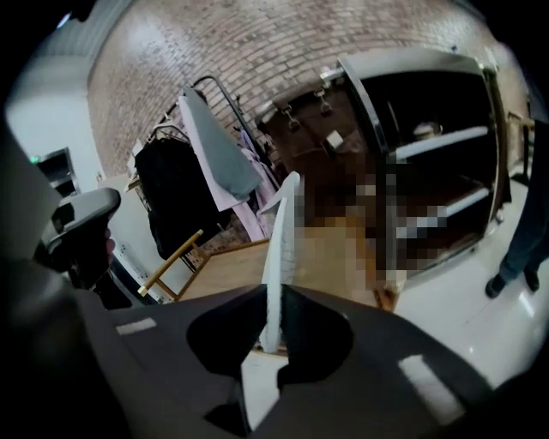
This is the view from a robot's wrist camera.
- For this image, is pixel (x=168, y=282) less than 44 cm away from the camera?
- No.
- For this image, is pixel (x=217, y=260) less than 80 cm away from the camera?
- Yes.
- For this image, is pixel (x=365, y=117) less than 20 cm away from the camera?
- No.
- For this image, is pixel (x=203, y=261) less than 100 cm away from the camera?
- Yes.
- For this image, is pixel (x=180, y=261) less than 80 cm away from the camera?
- No.
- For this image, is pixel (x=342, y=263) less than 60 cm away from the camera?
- Yes.
